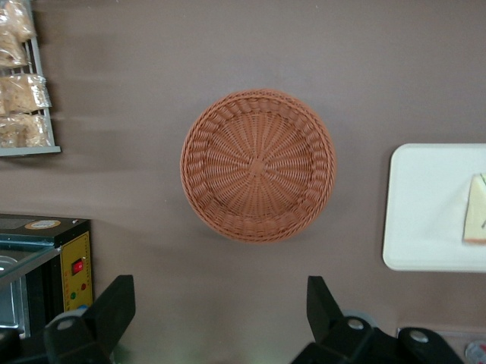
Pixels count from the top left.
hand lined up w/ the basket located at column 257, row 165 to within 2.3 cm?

No.

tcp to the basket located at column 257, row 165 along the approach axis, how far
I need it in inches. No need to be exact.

About 18 in.

